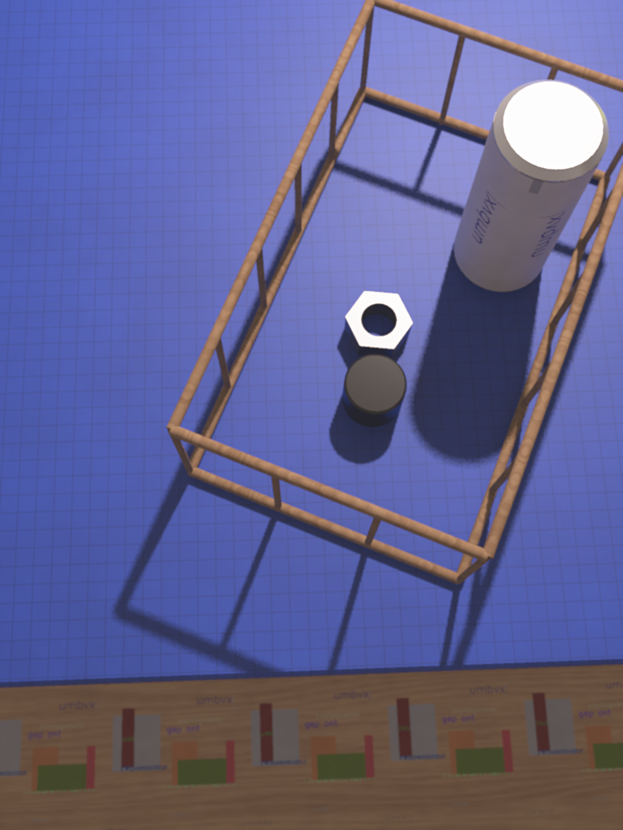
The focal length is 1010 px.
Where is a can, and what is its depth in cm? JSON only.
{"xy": [528, 182], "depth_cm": 46.4}
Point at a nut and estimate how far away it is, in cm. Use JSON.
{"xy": [385, 309], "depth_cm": 56.9}
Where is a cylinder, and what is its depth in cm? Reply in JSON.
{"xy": [374, 390], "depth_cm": 53.6}
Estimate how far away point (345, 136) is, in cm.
60.5
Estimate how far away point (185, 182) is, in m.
0.60
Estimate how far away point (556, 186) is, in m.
0.46
